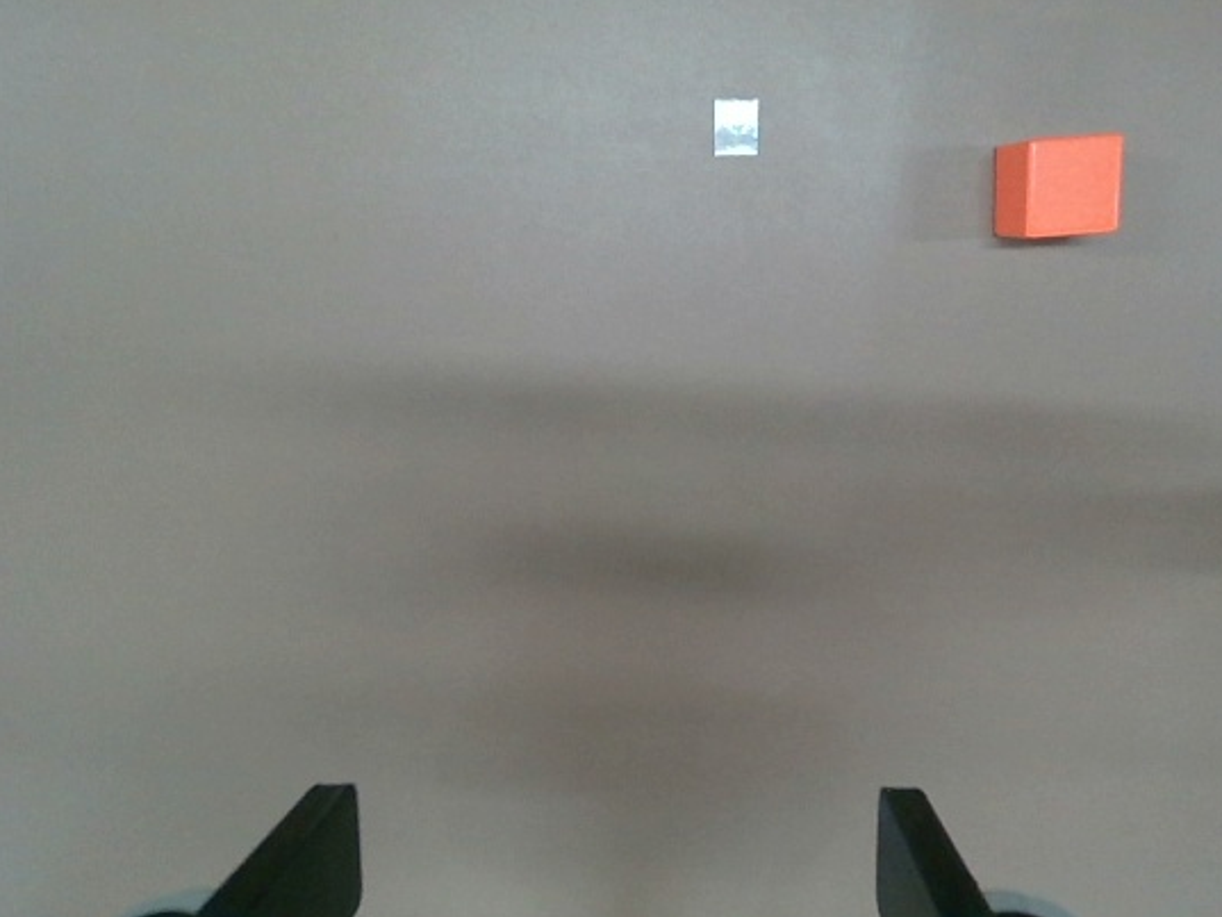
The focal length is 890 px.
Q: How broad is the block at (1057, 180)?
A) 0.03 m B) 0.06 m
A: B)
Q: How far back from the lens is the block at (1057, 180)?
A) 0.45 m B) 0.78 m
A: A)
